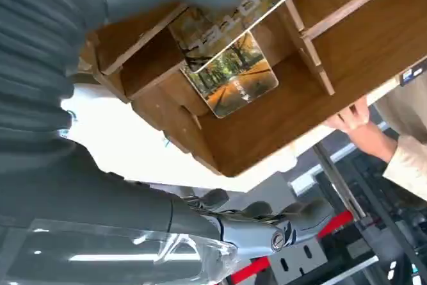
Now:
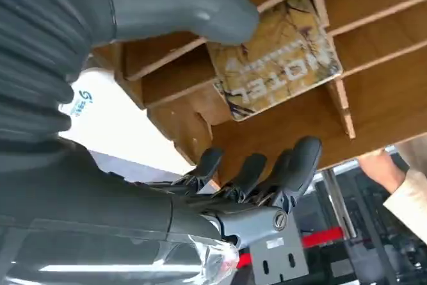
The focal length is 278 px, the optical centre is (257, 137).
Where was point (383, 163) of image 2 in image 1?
[373, 134]
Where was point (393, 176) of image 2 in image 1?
[385, 145]
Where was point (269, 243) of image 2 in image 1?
hidden
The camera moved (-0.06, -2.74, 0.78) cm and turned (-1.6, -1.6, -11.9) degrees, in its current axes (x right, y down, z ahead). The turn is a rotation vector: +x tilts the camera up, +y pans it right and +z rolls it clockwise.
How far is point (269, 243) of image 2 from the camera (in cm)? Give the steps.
In image 1: hidden, so can't triangulate
Depth by eye ≈ 113.7 cm
